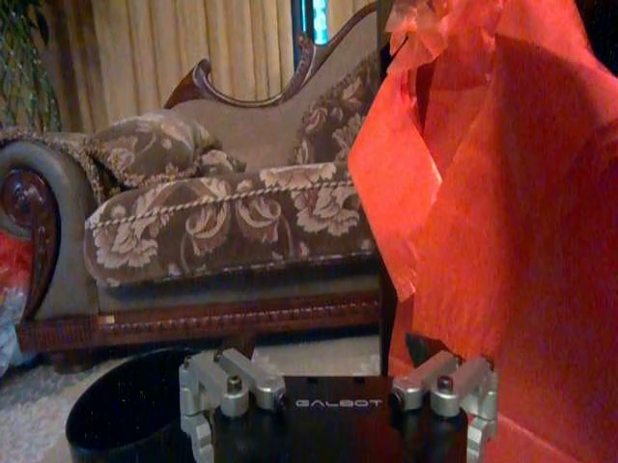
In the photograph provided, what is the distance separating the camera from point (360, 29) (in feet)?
5.940

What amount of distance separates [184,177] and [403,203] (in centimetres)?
104.6

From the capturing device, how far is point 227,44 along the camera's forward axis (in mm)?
2304

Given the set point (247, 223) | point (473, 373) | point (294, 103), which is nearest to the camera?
point (473, 373)

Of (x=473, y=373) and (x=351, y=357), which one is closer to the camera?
(x=473, y=373)

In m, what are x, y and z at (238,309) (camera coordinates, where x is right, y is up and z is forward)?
(-0.248, -0.178, 1.053)

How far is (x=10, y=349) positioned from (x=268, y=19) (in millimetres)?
2020

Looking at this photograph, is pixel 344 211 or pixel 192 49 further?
pixel 192 49

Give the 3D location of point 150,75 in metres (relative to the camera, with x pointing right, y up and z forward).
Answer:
(-1.224, 0.923, 2.354)

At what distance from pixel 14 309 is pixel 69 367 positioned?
0.229 m

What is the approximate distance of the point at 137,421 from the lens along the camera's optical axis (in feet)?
2.025

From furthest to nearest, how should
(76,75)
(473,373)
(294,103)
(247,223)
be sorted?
(76,75)
(294,103)
(247,223)
(473,373)

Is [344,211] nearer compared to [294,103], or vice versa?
[344,211]

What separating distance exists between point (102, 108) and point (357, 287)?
238.1 centimetres

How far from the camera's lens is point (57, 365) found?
1.104 metres

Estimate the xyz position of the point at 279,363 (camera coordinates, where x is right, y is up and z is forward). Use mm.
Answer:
(-111, -319, 1067)

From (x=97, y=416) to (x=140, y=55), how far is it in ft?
7.687

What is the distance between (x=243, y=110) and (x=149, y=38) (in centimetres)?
108.0

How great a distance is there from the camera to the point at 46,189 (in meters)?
0.963

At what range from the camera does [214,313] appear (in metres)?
1.050

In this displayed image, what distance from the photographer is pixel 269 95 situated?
7.787ft

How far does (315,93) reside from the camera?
70.66 inches

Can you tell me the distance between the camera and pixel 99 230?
0.927 meters
